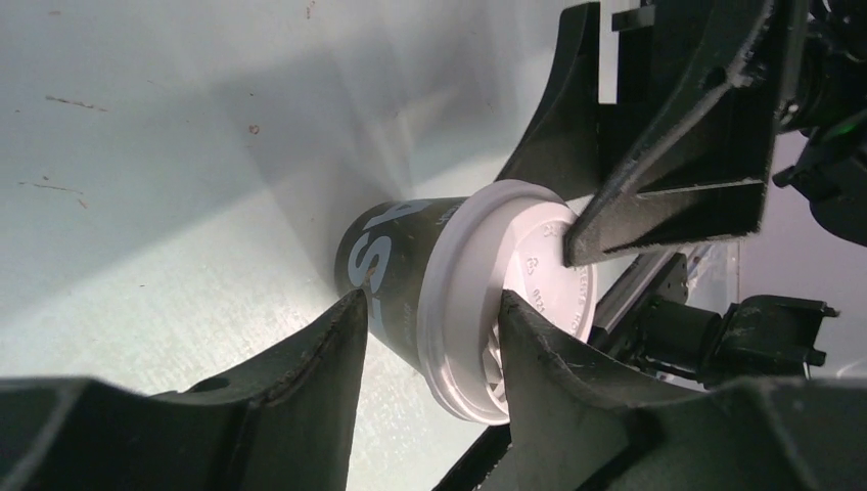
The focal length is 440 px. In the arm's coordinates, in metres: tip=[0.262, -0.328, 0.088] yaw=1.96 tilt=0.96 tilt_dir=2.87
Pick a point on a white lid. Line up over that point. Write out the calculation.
White lid: pixel (498, 250)
Spot straight below the gripper: (431, 299)
Gap right in the picture ≈ 0.009 m
Gap up in the picture ≈ 0.018 m
Picture right, in the arm's axes = (cos(yaw), sin(yaw)) = (cos(1.96), sin(1.96)) = (-0.379, 0.925)
Picture up, in the arm's axes = (-sin(yaw), cos(yaw)) = (-0.925, -0.379)
Move = gap right * picture right + gap up * picture up = 0.009 * (-0.379, 0.925) + 0.018 * (-0.925, -0.379) = (-0.020, 0.002) m
Target = tip + move = (0.262, -0.328) + (-0.020, 0.002) = (0.242, -0.326) m
Distance to move = sqrt((-0.020)^2 + 0.002^2) = 0.02010 m
Lined up before moving (within 0.02 m)? 0.02010 >= 0.02, so no
